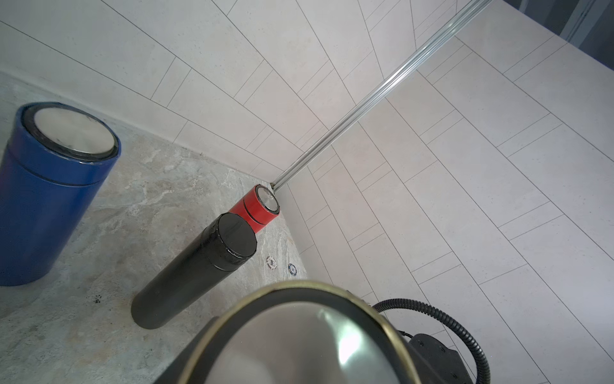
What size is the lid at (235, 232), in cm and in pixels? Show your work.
True span ≈ 5.9 cm
Opposite edges: (222, 215), (252, 255)
Span in pixels = √((252 − 222)² + (255 − 215)²) = 50 px
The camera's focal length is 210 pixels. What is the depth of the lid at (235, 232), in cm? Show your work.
Distance = focal length × true span ÷ span in pixels = 210 × 5.9 ÷ 50 = 24.8 cm
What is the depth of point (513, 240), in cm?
53.9
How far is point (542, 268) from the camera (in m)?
0.50
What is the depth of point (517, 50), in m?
0.60
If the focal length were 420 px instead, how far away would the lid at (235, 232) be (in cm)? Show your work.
Distance = focal length × true span ÷ span in pixels = 420 × 5.9 ÷ 50 = 49.6 cm
